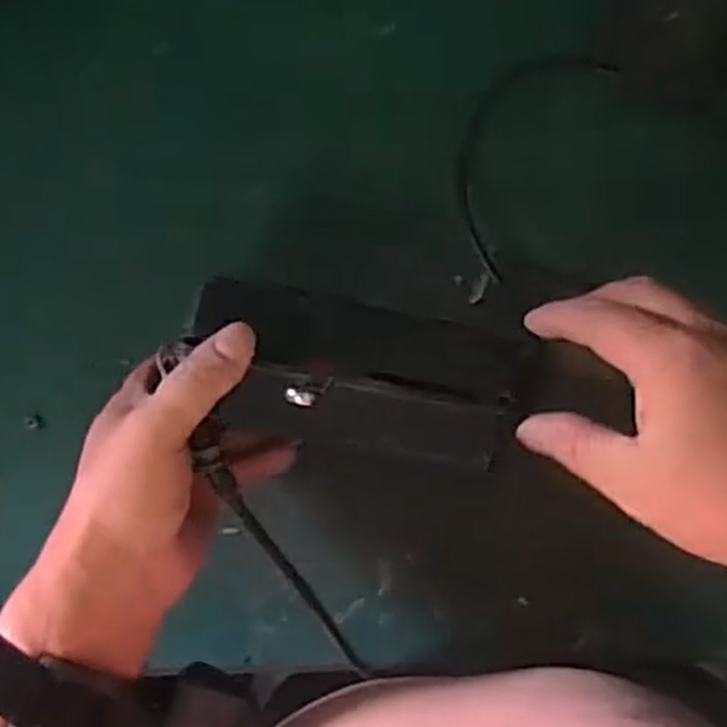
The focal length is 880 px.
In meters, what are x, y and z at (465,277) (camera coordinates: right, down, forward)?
(0.053, -0.043, 0.457)

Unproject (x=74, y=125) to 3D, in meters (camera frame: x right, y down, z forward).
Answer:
(-0.159, -0.130, 0.493)

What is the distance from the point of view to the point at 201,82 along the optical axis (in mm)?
481

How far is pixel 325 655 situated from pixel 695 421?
0.800 ft

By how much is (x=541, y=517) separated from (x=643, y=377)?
0.15 m

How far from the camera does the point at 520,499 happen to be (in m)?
0.44

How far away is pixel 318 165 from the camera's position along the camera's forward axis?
47.4 cm

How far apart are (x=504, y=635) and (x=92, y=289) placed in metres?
0.29

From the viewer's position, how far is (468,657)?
0.44 metres

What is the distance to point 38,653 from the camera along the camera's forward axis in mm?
314

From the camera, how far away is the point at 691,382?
0.29 meters

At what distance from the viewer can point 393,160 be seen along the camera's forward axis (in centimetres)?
47.3

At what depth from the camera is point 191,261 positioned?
1.569ft

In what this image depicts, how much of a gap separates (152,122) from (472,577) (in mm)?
298

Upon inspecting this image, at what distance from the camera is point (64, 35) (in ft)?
1.62

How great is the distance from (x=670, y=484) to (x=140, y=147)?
0.34m

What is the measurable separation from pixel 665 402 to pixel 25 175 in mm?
367

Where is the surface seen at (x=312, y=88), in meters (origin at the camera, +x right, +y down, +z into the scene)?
(-0.026, -0.143, 0.472)
